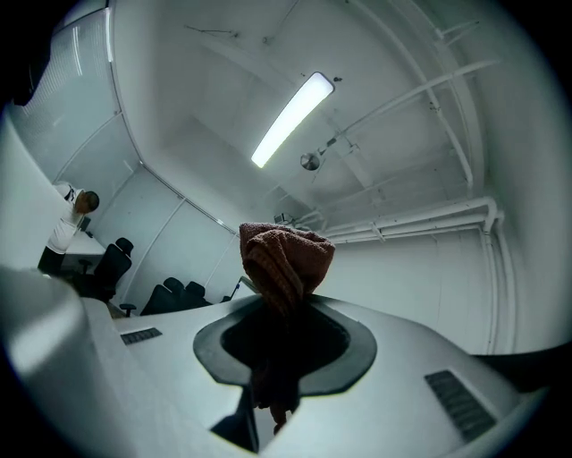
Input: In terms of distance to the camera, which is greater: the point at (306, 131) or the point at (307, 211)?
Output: point at (307, 211)
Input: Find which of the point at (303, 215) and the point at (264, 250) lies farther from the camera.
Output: point at (303, 215)
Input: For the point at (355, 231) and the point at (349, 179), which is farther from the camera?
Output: point at (349, 179)
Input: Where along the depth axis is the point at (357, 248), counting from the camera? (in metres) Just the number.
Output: 2.00
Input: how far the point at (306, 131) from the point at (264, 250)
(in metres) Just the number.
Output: 2.16
